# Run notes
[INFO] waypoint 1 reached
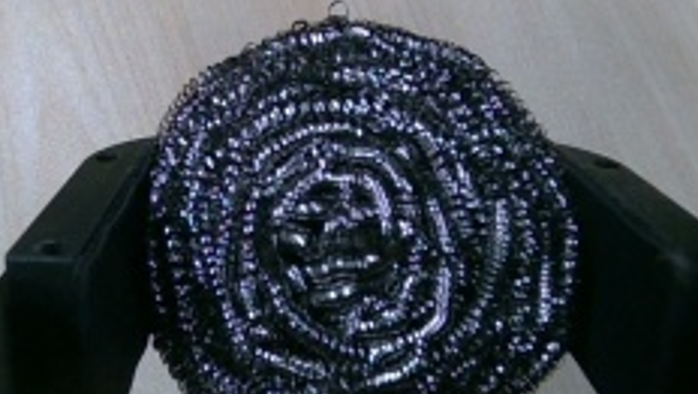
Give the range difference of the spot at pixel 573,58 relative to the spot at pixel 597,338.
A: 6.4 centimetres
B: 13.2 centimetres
A
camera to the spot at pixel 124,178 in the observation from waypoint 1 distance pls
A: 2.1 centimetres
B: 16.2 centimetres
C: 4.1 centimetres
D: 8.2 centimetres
D
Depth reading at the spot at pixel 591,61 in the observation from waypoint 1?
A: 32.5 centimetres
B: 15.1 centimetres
B
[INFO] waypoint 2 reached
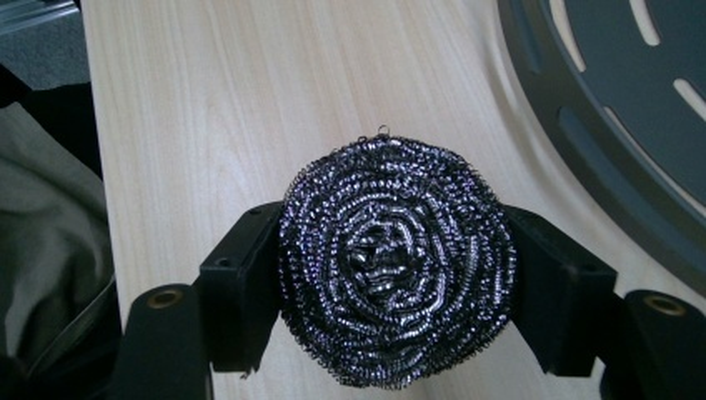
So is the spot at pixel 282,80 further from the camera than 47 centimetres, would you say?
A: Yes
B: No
B
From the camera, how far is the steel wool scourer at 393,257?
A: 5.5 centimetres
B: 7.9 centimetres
B
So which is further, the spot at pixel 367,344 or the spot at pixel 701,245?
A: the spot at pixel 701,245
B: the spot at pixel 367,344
A
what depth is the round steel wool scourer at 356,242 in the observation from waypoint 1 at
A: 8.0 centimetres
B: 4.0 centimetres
A
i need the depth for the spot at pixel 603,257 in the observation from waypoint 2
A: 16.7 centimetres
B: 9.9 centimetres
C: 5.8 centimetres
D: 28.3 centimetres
A
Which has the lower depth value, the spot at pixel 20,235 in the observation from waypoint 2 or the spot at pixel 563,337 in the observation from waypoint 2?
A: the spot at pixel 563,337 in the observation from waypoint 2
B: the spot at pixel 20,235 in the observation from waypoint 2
A
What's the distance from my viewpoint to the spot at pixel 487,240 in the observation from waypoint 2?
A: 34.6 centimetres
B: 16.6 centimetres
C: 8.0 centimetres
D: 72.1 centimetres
C
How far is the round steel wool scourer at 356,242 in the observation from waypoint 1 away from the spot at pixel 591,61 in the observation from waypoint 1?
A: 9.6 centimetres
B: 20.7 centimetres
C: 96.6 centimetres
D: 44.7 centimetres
A
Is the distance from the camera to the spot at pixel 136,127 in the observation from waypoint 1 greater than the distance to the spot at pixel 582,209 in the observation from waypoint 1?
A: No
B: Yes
B
